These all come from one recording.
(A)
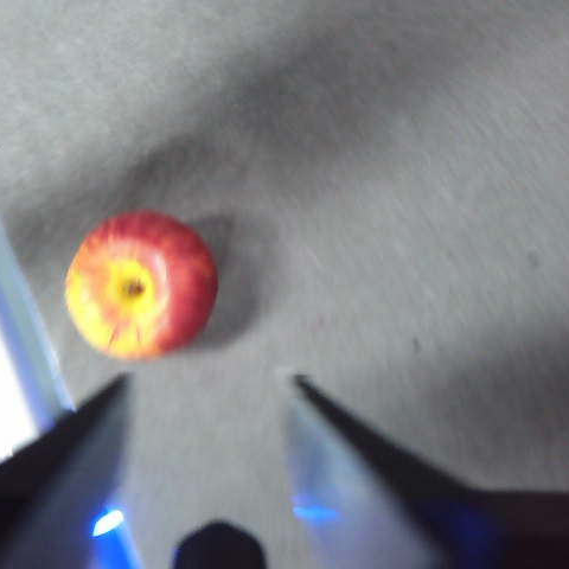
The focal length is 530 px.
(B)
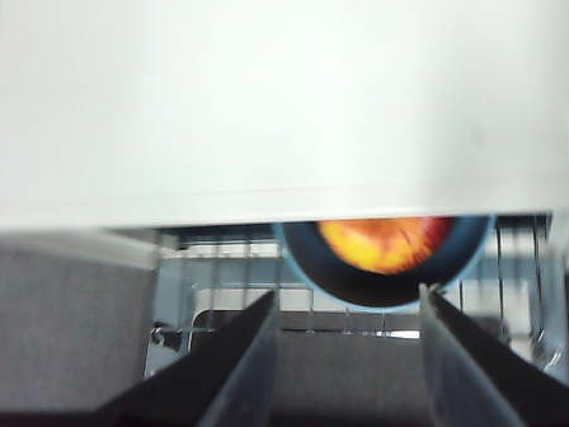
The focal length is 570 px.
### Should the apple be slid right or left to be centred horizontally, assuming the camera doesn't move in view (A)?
right

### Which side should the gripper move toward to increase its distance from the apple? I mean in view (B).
left

